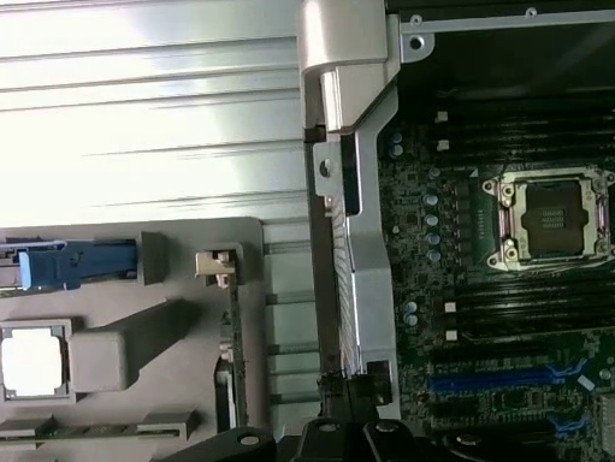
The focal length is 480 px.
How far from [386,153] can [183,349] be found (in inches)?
8.47

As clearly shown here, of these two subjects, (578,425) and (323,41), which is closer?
(323,41)

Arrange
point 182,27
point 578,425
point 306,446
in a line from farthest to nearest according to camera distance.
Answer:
point 182,27
point 578,425
point 306,446

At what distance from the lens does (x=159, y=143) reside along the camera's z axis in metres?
0.374

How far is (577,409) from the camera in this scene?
0.347 meters

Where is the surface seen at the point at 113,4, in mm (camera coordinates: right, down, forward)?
(-150, -175, 376)

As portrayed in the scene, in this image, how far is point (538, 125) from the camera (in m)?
0.348

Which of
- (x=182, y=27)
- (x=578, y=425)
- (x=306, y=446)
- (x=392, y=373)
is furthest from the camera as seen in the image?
(x=182, y=27)

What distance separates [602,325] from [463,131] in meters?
0.175

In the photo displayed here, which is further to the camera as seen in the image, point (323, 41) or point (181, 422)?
point (181, 422)

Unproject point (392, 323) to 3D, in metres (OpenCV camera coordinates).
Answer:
(0.037, 0.040, 0.200)

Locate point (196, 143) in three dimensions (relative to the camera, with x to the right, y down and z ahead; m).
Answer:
(-0.086, -0.067, 0.373)

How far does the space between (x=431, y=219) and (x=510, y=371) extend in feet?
0.427

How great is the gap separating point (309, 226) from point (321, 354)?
9.8cm

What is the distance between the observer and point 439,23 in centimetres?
20.4

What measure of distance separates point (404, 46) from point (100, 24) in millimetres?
276

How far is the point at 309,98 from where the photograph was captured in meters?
0.251

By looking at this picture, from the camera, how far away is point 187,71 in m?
0.374

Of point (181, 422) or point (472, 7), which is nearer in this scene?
point (472, 7)

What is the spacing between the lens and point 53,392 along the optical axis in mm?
351

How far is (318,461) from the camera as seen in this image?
90 mm

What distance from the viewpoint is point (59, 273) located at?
0.732 feet

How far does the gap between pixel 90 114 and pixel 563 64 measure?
33.7 cm
